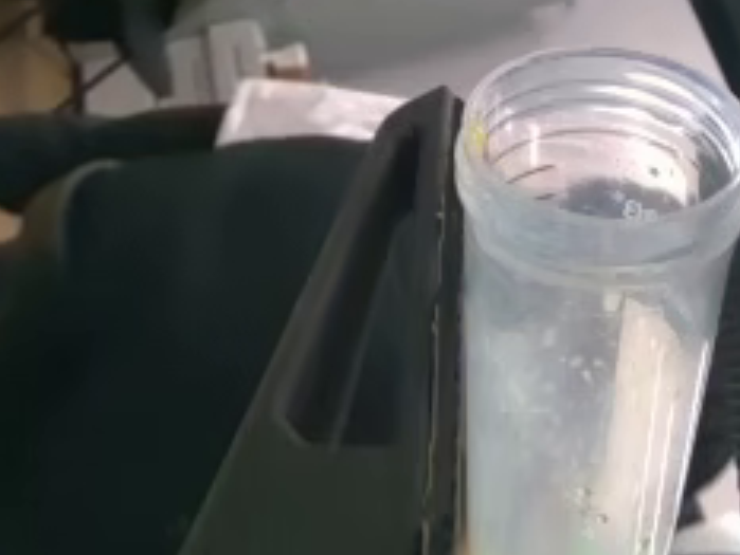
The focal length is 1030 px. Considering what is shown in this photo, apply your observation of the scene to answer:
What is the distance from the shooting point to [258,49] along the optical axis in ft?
10.954

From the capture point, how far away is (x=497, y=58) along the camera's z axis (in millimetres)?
3778

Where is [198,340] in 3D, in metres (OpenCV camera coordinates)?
(-0.087, 0.032, 0.563)

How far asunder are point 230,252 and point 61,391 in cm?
11.4

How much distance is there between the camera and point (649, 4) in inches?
147.68

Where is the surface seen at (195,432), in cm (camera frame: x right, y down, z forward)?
(-8.4, 7.6, 54.0)

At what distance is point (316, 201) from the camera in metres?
0.643

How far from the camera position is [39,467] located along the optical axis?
21.54 inches

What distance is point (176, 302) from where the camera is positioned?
577 millimetres

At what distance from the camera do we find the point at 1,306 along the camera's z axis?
2.003ft

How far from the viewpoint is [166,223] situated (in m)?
0.615
